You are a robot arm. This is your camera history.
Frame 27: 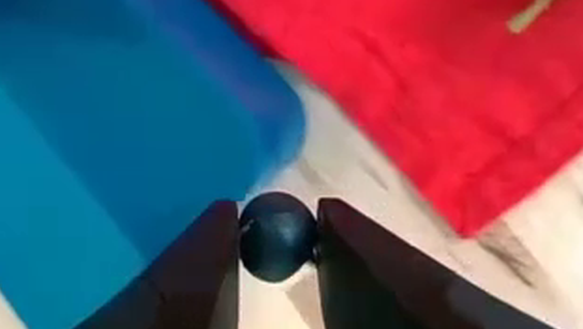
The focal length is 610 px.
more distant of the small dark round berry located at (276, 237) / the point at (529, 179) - the point at (529, 179)
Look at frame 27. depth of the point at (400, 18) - 8.7 inches
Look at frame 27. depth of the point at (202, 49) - 7.6 inches
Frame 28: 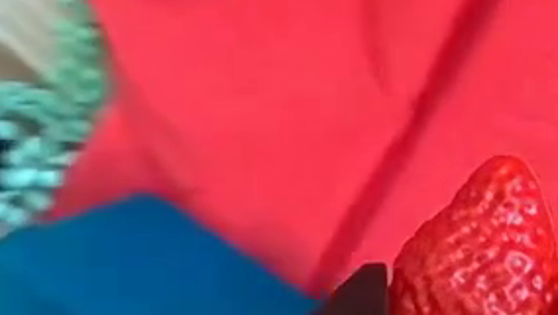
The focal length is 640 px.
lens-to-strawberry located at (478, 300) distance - 3.5 inches
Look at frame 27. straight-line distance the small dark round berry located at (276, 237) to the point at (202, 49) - 4.2 inches
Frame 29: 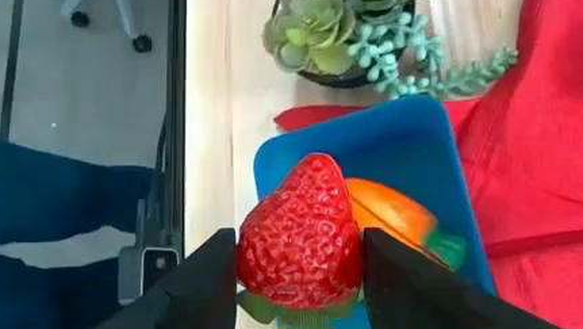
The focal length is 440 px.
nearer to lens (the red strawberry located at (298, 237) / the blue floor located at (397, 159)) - the red strawberry
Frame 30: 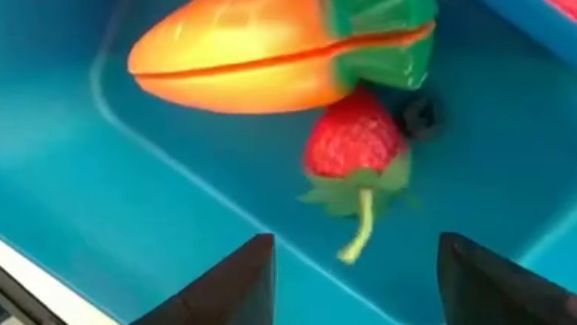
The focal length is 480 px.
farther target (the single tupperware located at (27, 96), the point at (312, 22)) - the single tupperware located at (27, 96)
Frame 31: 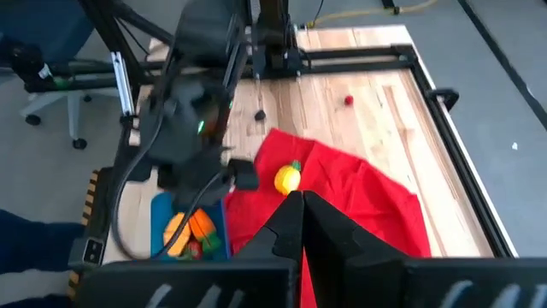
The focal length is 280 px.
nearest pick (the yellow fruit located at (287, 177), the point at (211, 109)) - the point at (211, 109)
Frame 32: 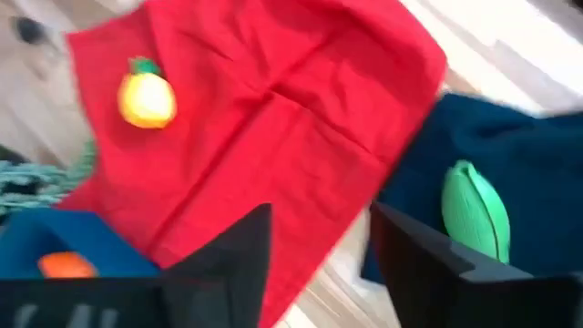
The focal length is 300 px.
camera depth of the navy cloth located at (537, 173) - 10.4 inches
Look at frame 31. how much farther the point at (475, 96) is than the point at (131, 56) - 47.8 inches
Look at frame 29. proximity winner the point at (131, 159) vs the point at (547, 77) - the point at (547, 77)
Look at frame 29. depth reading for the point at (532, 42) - 12.1 inches
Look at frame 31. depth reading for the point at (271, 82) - 28.9 inches
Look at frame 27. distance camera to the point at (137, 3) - 7.1 inches
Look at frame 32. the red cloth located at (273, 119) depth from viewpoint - 12.1 inches
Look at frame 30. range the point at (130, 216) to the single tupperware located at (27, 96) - 2.1 inches
